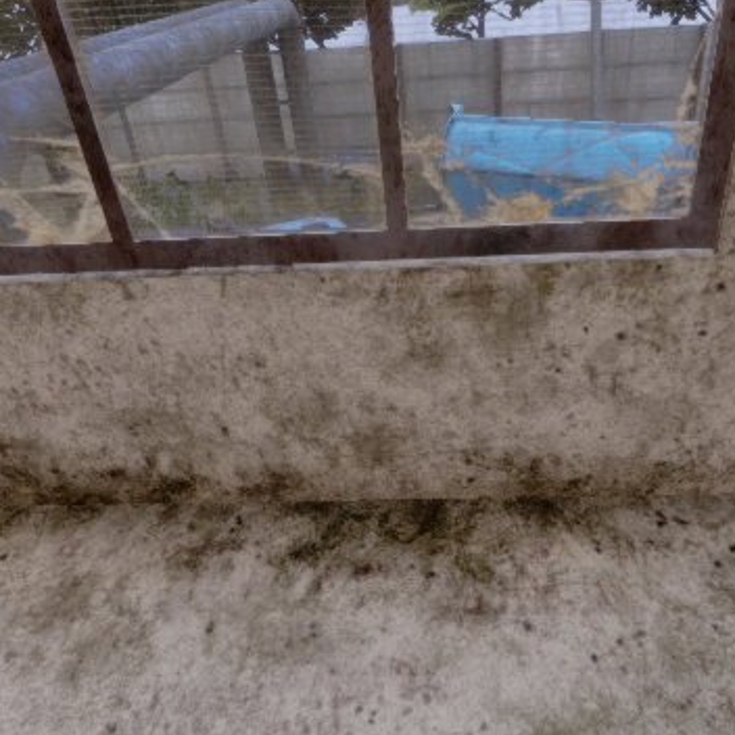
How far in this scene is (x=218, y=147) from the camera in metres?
22.0

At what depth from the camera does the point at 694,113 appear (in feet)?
64.0

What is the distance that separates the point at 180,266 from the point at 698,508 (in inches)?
65.2

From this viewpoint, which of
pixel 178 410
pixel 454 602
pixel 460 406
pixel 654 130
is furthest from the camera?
pixel 654 130

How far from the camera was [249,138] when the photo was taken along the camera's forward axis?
21.7m

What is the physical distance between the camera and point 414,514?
2.08 metres

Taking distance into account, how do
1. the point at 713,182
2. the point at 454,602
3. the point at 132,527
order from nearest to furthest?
the point at 713,182
the point at 454,602
the point at 132,527

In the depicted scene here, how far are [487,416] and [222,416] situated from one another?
790mm

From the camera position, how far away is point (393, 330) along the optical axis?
1.82m

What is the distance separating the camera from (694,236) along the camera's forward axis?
1601mm

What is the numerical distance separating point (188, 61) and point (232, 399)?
852 centimetres

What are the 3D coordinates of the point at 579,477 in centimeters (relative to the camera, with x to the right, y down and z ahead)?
(66, 34, 201)

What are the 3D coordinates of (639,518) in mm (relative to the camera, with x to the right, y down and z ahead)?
(830, 460, 1940)

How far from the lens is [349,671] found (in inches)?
64.8

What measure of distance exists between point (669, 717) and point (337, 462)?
1129 millimetres

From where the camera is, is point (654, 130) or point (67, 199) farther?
point (654, 130)

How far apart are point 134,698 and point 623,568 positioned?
1.31 metres

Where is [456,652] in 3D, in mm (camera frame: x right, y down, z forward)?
(228, 720, 1647)

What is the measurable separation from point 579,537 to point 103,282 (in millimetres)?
1505

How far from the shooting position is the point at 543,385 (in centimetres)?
185

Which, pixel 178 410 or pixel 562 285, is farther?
pixel 178 410

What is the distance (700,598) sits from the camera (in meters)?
1.68

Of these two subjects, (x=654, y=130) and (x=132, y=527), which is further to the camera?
(x=654, y=130)
